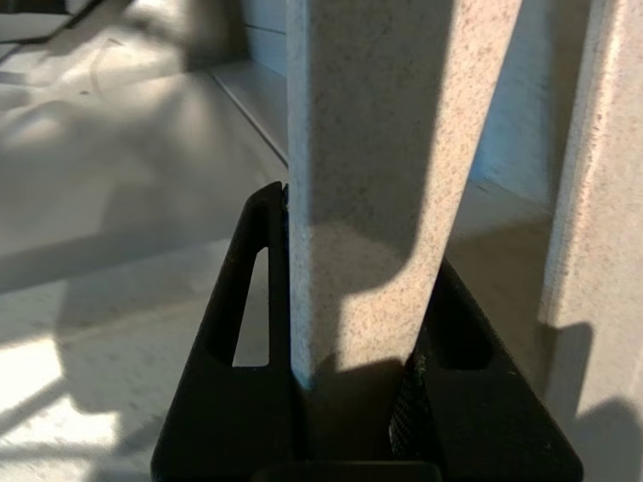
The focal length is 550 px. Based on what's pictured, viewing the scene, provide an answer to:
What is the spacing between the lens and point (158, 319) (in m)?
0.16

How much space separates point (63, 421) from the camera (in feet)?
0.50

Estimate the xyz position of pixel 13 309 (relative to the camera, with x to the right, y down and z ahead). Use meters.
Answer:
(-0.096, 0.021, 0.162)

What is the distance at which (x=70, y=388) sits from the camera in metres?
0.15

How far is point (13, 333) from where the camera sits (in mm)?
152

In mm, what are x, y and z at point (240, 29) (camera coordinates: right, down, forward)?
(-131, -339, 848)

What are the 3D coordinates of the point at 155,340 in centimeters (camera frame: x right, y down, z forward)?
(-4.9, 2.9, 15.6)

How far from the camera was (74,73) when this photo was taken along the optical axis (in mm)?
813

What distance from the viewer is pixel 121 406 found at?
15.7 centimetres

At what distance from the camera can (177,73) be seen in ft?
2.77

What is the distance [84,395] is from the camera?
0.15 meters

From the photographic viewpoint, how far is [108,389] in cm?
15.5
